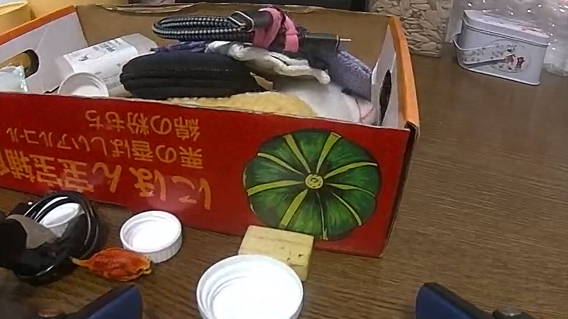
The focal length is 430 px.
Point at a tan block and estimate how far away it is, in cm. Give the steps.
Pixel: (275, 249)
Edges: (245, 232), (311, 260)
Size in the image = √((311 - 245)² + (260 - 232)²) = 72 px
Actual size ≈ 3.3 cm
Distance = focal length × actual size / size in the image = 430 × 3.3 / 72 = 19.7 cm
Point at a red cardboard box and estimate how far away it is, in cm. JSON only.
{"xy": [144, 147], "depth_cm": 18.9}
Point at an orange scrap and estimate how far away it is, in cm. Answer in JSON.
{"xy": [114, 263], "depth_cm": 17.9}
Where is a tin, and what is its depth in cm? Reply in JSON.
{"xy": [501, 52], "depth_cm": 43.1}
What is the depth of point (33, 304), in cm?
16.7
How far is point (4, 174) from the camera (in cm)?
22.6
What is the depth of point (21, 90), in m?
0.259
